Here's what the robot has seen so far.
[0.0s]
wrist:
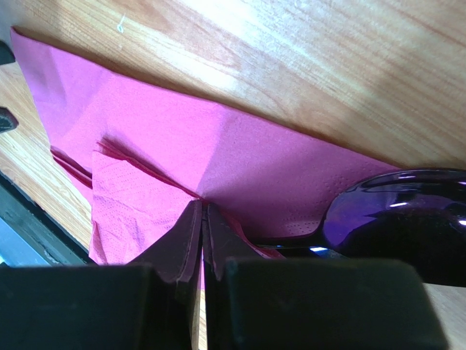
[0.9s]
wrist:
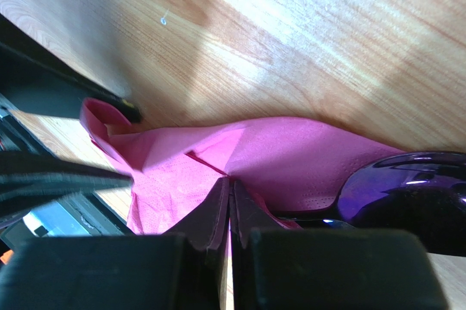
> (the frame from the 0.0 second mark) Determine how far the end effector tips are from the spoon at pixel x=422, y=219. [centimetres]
Around 9 cm.
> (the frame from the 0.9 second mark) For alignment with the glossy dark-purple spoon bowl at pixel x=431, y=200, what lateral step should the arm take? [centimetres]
6 cm right.
